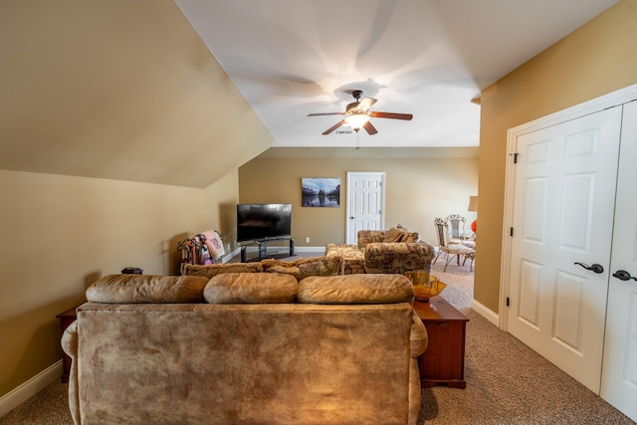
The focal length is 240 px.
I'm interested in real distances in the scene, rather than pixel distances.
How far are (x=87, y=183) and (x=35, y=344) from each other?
4.45 feet

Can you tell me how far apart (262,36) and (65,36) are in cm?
118

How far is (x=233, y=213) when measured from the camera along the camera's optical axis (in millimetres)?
6133

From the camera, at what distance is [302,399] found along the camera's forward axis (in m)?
1.38

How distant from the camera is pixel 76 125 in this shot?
180 cm

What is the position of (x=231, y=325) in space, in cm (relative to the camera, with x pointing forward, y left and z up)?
(135, 48, -63)

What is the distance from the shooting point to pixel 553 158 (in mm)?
2090

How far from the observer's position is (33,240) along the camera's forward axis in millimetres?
1835

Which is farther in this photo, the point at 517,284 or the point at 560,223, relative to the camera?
the point at 517,284

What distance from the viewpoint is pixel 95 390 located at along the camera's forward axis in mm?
1393

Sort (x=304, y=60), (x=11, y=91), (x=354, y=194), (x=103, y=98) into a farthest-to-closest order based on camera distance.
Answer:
(x=354, y=194)
(x=304, y=60)
(x=103, y=98)
(x=11, y=91)

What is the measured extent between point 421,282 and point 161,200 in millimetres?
3493

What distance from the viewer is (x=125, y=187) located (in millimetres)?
2791

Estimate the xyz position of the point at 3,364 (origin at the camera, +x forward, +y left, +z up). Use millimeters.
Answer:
(1645, 2135, -1032)

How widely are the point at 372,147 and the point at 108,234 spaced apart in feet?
17.9

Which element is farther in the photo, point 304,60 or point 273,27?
point 304,60

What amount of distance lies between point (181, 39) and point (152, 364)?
7.22ft

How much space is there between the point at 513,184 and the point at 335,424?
8.74 feet

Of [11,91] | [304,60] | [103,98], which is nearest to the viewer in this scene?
[11,91]

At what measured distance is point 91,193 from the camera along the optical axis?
7.68 ft

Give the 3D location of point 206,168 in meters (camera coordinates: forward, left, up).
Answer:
(3.99, 1.84, 0.72)

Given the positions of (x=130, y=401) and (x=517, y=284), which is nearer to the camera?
(x=130, y=401)

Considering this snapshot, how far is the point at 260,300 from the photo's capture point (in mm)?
1400
